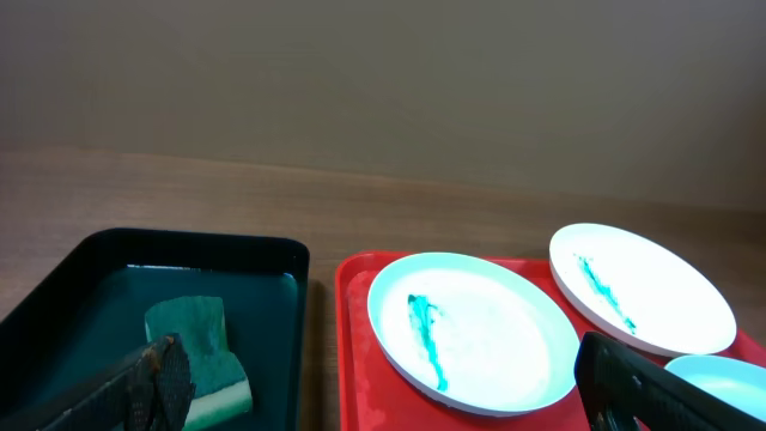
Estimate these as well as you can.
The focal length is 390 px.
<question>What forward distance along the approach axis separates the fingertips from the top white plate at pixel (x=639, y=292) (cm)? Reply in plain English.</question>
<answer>Ignoring sideways offset, the top white plate at pixel (x=639, y=292) is ahead of the fingertips along the gripper's pointing direction by 27.8 cm.</answer>
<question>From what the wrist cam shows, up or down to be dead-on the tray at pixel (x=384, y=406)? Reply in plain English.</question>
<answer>Seen from the hand camera, aiming at the tray at pixel (x=384, y=406) calls for a shift down.</answer>
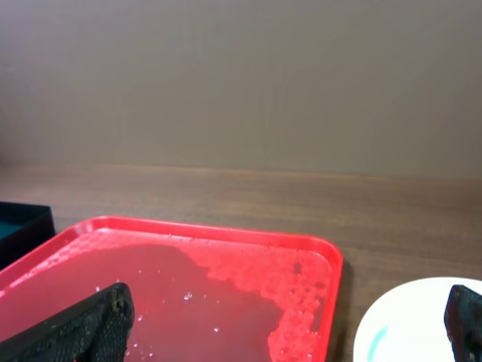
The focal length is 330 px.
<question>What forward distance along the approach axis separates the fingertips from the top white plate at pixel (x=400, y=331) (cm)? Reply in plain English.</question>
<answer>Ignoring sideways offset, the top white plate is ahead of the fingertips along the gripper's pointing direction by 13.7 cm.</answer>
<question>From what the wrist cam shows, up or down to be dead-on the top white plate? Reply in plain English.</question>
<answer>Seen from the hand camera, aiming at the top white plate calls for a shift down.</answer>
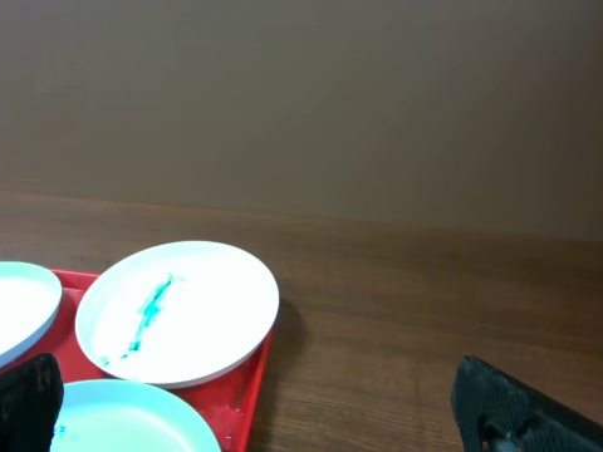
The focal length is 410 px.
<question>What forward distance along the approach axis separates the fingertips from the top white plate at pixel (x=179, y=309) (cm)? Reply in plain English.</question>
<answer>Ignoring sideways offset, the top white plate at pixel (x=179, y=309) is ahead of the fingertips along the gripper's pointing direction by 25.0 cm.</answer>
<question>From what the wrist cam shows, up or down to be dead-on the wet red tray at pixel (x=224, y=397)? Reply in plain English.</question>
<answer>Seen from the hand camera, aiming at the wet red tray calls for a shift down.</answer>
